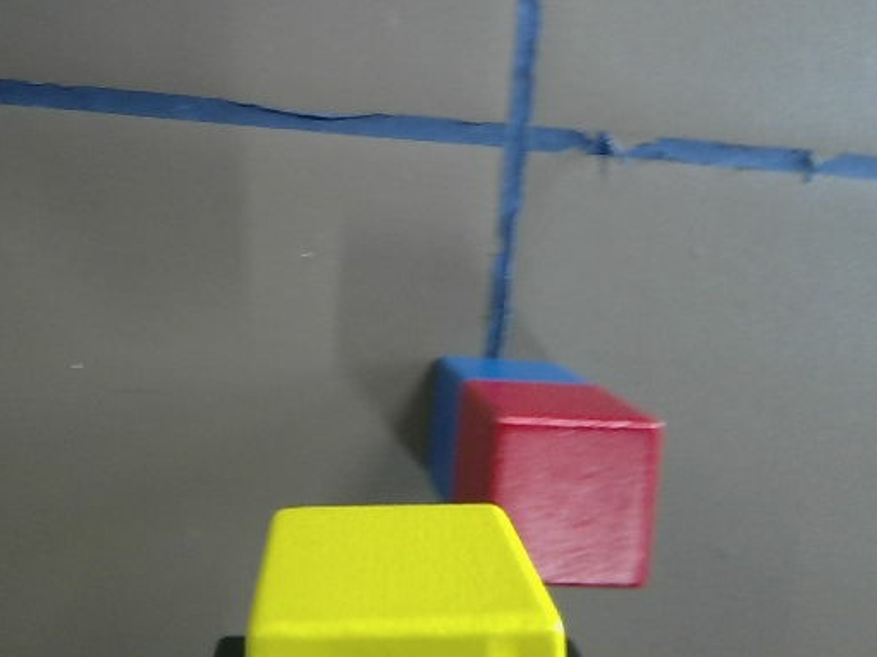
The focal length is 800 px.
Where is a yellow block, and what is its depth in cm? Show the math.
Location: (379, 580)
Edges: (258, 580), (539, 580)
Apparent size = 539 - 258 = 281 px
True size ≈ 4.8 cm
Distance from the camera = focal length * true size / apparent size = 800 * 4.8 / 281 = 13.7 cm
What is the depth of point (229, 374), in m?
0.320
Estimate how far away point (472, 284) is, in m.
0.324
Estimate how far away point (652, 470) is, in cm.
23.3
